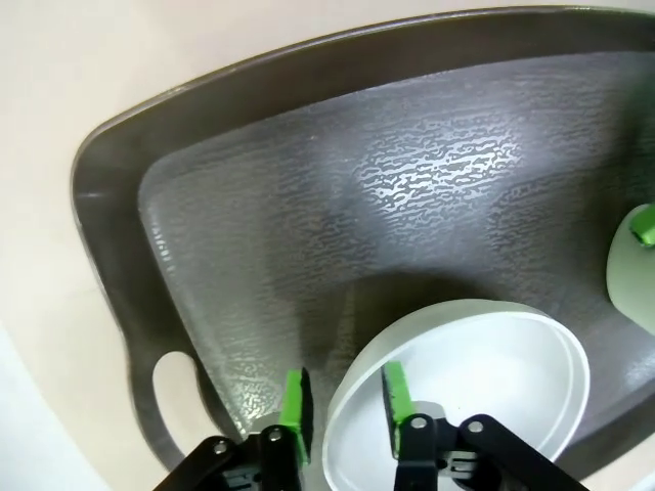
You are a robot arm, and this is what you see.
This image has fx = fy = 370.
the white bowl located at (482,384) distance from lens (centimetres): 15.6
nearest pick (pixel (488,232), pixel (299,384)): pixel (299,384)
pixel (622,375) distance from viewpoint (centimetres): 19.6
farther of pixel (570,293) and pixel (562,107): pixel (570,293)
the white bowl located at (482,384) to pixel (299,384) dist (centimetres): 9.1
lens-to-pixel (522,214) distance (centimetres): 15.2
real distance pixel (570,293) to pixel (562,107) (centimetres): 9.5
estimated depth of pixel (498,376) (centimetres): 15.4
